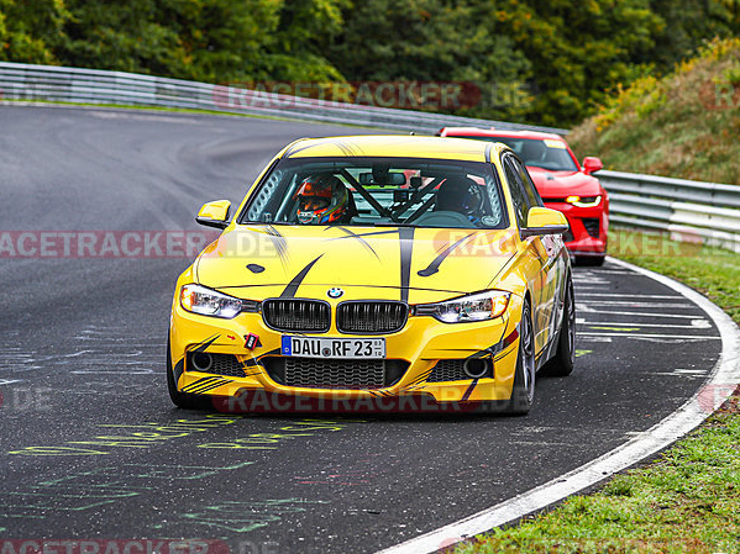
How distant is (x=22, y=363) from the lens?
56.7 feet

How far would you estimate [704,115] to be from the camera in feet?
198

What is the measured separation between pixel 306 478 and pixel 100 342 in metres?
7.86

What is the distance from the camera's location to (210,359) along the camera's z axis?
14.0 meters

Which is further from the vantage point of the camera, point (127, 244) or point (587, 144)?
point (587, 144)

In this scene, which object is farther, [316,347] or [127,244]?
[127,244]

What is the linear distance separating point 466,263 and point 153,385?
2.57 metres

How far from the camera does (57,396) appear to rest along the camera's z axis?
1516 centimetres

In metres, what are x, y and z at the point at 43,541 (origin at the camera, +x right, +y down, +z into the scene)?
(-1.22, 0.99, 9.41)

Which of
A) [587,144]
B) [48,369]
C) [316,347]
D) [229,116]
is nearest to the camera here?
[316,347]

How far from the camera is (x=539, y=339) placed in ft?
50.4

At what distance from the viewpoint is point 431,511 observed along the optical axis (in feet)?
34.2

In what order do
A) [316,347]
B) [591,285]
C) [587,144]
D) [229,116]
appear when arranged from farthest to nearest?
[229,116] > [587,144] > [591,285] > [316,347]

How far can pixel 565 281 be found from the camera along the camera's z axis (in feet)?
59.2

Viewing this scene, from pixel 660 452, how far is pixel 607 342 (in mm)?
7748

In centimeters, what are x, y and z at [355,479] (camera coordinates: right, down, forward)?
(-7, 92, 1140)

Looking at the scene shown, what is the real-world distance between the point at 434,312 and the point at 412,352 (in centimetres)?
31

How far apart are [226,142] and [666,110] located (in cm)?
1152

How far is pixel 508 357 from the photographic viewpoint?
13.9 m

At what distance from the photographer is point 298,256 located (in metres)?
14.5

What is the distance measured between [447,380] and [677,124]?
48.5 m

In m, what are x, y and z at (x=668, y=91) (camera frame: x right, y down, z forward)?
(7.83, -4.86, 66.06)

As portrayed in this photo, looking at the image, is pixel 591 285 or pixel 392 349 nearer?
pixel 392 349
